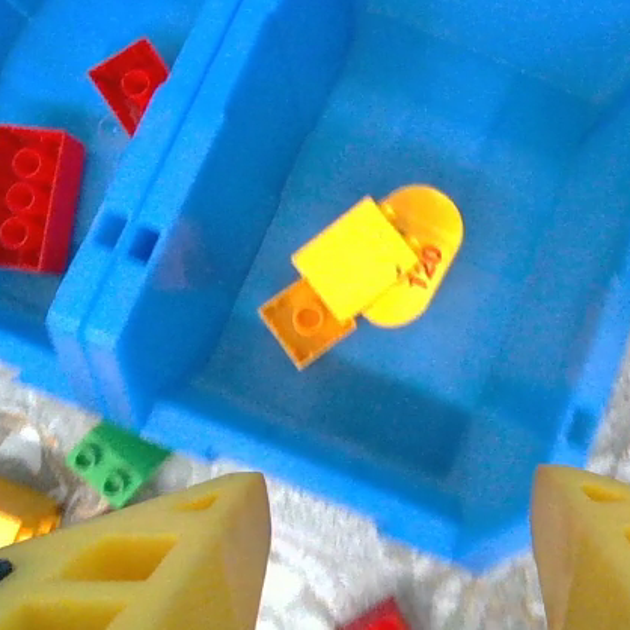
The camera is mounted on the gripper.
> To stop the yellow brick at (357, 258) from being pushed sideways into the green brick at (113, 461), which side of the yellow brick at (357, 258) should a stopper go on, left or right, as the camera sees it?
left
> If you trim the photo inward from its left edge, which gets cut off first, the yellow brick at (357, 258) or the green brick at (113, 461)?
the green brick
